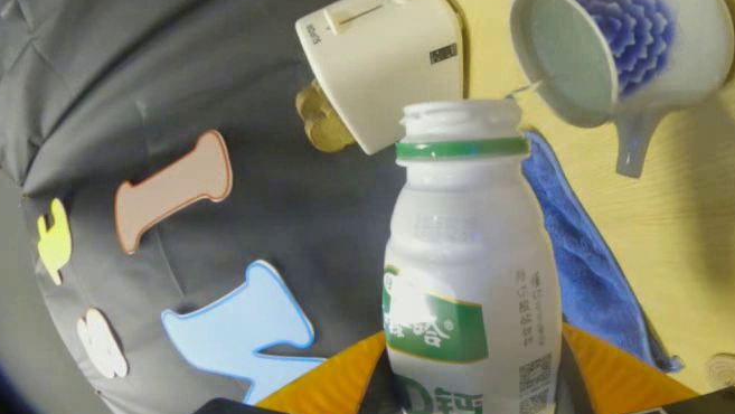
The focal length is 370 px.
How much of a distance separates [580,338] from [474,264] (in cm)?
7.0

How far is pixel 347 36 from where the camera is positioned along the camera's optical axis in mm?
351

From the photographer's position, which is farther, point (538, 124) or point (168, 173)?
point (168, 173)

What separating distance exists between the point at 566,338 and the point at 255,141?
61.9 cm

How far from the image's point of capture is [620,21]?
0.282 ft

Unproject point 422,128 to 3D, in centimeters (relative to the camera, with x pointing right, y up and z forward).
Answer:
(1.5, 2.6, 9.8)

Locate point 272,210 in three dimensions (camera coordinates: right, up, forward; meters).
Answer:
(-0.164, -0.010, 0.591)

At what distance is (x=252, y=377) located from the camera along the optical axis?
55.4cm

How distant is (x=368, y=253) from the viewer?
0.534 metres

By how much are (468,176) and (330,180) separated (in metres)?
0.493

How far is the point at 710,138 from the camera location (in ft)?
0.438

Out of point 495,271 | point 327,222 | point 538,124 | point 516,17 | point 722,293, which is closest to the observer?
point 495,271

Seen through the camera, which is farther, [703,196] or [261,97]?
[261,97]

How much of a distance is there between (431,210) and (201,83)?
777mm

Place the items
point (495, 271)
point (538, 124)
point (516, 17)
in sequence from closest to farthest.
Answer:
point (495, 271) < point (516, 17) < point (538, 124)

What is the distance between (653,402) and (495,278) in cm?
6.6

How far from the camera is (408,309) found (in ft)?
0.318

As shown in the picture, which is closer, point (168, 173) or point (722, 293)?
point (722, 293)

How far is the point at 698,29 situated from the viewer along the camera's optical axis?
7.5cm

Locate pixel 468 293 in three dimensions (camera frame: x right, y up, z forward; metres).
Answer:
(0.024, -0.025, 0.084)

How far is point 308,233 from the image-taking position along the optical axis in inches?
22.33

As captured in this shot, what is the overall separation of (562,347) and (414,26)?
370 mm

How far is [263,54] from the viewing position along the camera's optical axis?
0.660 metres
